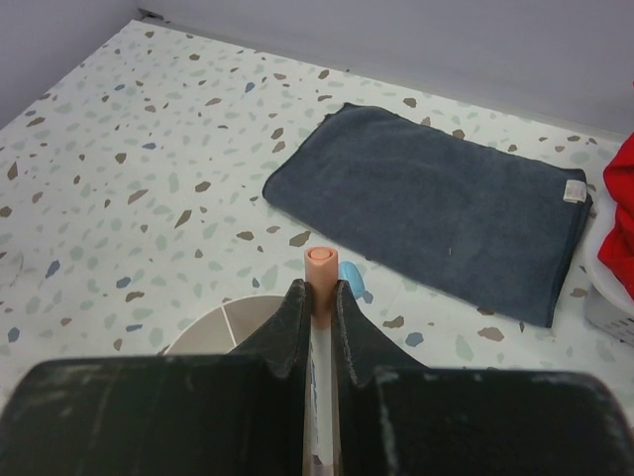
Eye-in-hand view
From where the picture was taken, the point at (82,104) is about 55.1 centimetres away.
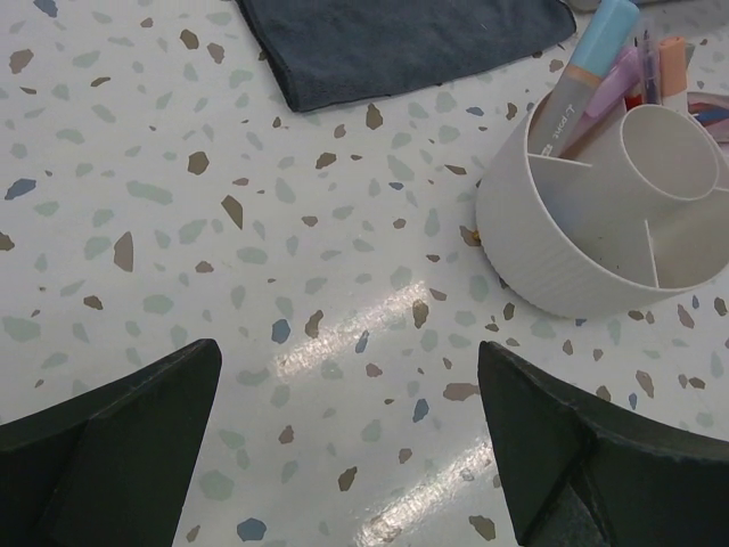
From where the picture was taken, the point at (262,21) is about 34.4 centimetres away.
